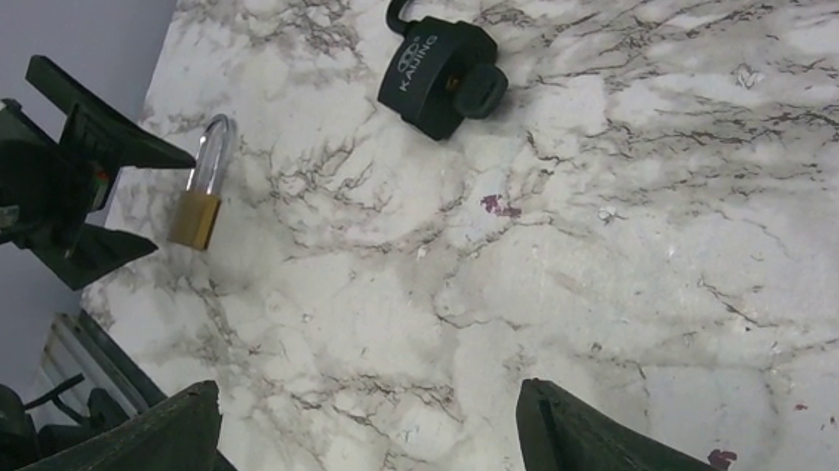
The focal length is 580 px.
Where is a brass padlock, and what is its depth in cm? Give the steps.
Location: (197, 205)
Endpoints: (186, 247), (226, 116)
Apparent size = √((226 − 186)² + (247 − 116)²) = 137 px
Real size ≈ 11.8 cm
Distance from the camera = focal length × real size / apparent size = 580 × 11.8 / 137 = 50.0 cm
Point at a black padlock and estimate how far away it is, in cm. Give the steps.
Location: (435, 71)
Endpoints: (385, 77), (486, 32)
Apparent size = √((486 − 385)² + (77 − 32)²) = 111 px
Real size ≈ 6.0 cm
Distance from the camera = focal length × real size / apparent size = 580 × 6.0 / 111 = 31.4 cm
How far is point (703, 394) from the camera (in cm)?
20.4
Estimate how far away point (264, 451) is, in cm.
37.2
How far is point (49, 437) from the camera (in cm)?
45.3
